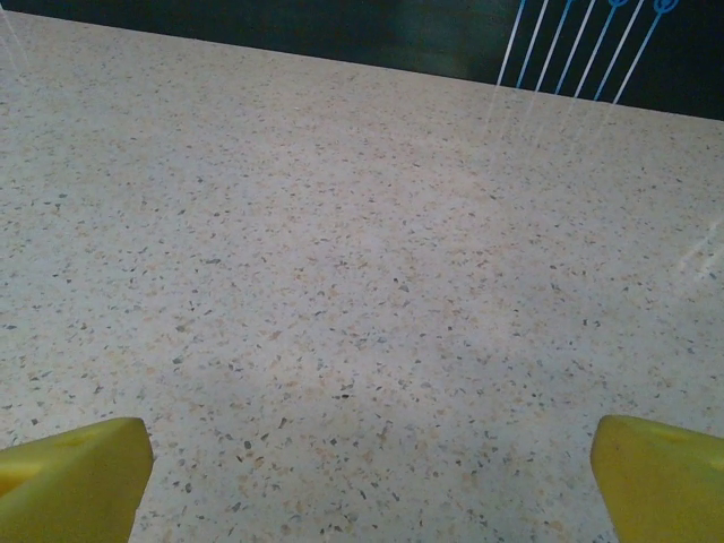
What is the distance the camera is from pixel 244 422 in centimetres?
17.7

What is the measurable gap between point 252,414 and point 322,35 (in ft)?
1.217

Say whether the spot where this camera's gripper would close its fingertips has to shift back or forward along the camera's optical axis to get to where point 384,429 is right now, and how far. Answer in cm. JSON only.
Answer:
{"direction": "forward", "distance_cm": 8.7}

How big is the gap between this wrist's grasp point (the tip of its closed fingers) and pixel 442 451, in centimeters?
9.5

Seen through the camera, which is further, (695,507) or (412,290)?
(412,290)

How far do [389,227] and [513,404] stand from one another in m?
0.122

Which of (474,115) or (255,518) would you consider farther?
(474,115)

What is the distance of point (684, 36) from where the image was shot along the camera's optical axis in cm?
37.1

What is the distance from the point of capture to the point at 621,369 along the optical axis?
21.0 centimetres

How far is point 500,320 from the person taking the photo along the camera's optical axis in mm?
224

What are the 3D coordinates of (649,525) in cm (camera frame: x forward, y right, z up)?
(7.7, 5.0, -4.4)

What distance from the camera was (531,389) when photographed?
0.198m

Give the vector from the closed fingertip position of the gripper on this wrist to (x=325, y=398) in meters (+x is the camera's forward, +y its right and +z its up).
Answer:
(0.094, -0.018, -0.017)

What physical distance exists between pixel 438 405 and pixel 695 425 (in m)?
0.115

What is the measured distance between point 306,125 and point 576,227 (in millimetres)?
207

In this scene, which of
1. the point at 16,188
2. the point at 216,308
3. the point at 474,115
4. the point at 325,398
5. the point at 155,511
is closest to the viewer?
the point at 155,511

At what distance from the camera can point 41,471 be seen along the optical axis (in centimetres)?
6.9

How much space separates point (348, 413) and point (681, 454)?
12.9 centimetres

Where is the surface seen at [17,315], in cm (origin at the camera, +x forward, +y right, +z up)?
(20.1, -15.9, -1.8)

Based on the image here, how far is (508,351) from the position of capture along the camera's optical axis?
21.2cm

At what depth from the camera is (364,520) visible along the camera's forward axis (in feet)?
0.512

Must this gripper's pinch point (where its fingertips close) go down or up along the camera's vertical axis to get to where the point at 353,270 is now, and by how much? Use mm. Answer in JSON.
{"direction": "up", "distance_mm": 37}

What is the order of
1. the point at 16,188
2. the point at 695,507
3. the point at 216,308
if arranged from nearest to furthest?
the point at 695,507, the point at 216,308, the point at 16,188

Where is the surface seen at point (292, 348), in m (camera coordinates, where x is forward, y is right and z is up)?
(0.202, -0.032, -0.033)

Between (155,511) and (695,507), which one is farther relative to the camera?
(155,511)

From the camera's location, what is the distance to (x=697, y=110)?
1.354 feet

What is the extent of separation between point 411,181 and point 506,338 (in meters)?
0.132
